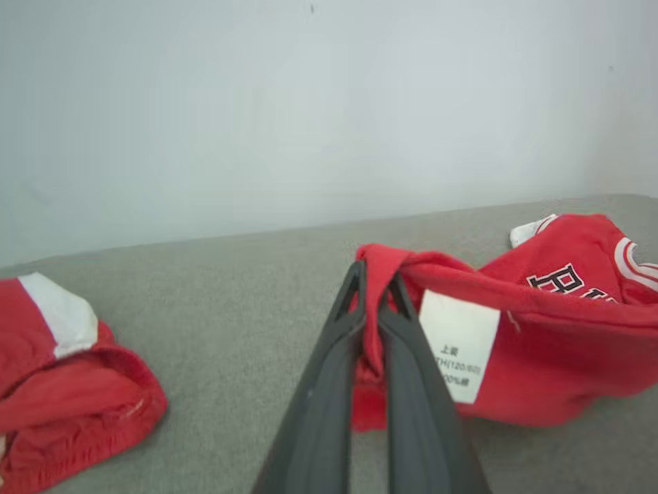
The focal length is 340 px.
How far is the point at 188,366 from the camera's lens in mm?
237

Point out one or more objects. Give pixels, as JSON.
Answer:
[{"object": "label", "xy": [460, 342]}]

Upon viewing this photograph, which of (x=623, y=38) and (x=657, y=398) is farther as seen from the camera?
(x=623, y=38)

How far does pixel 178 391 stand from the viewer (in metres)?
0.222

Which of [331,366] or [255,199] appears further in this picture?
[255,199]

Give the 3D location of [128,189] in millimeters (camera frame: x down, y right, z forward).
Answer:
(-79, -275, 482)

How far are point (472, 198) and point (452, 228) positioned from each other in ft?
0.799

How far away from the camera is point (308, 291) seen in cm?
29.9

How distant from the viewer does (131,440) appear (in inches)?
7.11

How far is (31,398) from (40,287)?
0.102 metres

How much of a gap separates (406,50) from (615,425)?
1.588ft

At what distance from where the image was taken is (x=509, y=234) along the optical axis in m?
0.394

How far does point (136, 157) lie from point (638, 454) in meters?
0.580

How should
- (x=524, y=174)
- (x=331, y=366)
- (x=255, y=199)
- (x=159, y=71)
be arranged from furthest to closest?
(x=524, y=174)
(x=255, y=199)
(x=159, y=71)
(x=331, y=366)

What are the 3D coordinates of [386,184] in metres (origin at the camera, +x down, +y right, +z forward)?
(-0.106, 0.096, 0.562)

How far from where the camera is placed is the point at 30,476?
178mm

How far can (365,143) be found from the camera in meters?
0.520

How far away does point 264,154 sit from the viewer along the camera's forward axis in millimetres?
496
